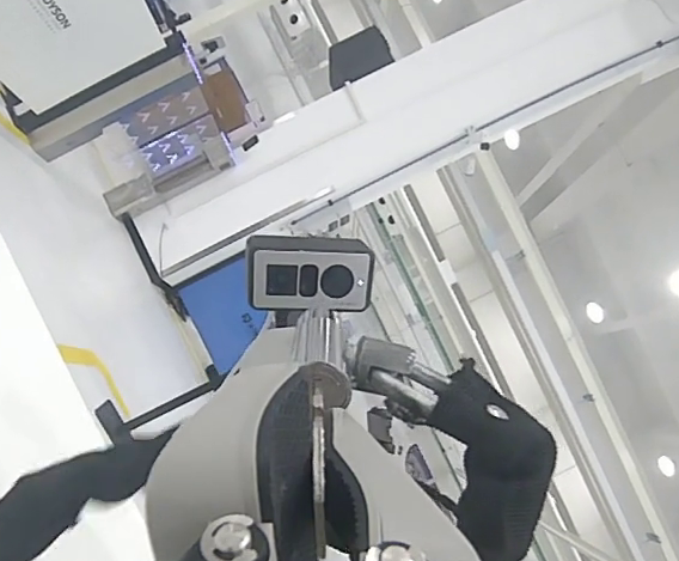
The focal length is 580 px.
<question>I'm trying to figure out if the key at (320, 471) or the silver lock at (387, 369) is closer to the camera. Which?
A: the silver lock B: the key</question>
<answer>B</answer>
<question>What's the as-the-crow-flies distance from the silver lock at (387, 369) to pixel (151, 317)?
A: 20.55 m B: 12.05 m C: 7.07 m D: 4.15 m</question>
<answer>D</answer>
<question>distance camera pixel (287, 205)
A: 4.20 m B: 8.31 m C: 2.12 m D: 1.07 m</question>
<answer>A</answer>
